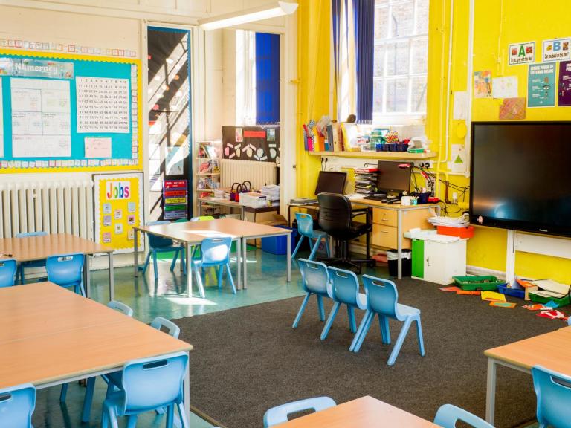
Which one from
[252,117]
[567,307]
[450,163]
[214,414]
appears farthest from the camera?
[252,117]

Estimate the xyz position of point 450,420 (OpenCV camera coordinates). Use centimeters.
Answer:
(66, 83, 277)

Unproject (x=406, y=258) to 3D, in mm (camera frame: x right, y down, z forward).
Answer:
(1451, 531, 8352)

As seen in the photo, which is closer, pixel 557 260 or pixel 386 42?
pixel 557 260

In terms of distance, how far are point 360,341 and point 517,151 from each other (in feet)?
9.66

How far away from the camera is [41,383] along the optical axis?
3.07 metres

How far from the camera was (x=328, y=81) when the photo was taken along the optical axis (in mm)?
9937

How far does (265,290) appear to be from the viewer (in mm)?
7656

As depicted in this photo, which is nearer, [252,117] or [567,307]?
[567,307]

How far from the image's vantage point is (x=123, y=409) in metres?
3.33

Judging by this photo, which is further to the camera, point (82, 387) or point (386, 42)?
point (386, 42)

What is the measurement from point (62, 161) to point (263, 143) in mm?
3463

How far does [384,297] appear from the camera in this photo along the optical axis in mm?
5387

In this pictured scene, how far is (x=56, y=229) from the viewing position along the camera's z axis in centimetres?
830

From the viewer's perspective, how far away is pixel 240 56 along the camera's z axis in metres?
11.8

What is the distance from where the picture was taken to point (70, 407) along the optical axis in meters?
4.48

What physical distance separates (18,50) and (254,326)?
4.24 m

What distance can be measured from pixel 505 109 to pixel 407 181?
4.99 ft

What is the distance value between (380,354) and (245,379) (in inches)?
46.7

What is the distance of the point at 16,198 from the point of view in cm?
794

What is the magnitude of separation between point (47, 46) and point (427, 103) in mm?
4536

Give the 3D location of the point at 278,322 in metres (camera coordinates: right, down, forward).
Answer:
(-0.07, 1.00, 6.43)

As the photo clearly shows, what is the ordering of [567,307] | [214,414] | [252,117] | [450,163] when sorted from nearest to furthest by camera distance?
[214,414] < [567,307] < [450,163] < [252,117]
